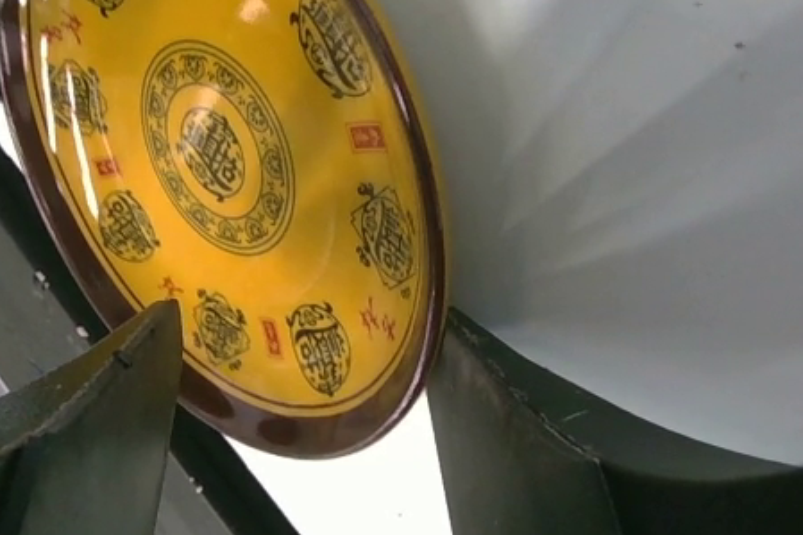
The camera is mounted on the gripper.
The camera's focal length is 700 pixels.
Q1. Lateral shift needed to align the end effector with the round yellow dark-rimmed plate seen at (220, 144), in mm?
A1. That's 21 mm to the left.

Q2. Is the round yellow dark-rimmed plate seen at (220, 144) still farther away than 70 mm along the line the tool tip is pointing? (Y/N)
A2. N

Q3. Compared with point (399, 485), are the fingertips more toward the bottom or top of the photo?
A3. The fingertips are closer to the top edge than point (399, 485).

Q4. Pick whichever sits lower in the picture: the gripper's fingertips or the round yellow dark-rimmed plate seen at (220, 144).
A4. The gripper's fingertips are lower in the picture.

